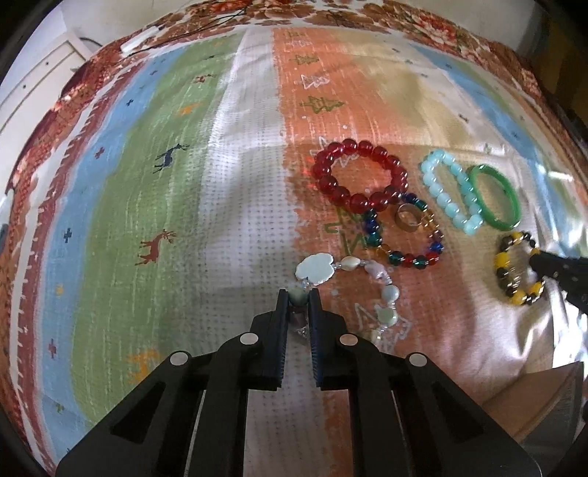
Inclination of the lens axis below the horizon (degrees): 66 deg
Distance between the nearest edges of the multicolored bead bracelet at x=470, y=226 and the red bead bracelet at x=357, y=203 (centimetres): 2.0 cm
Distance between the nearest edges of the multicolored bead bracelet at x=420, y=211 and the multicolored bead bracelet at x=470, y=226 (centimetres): 1.5 cm
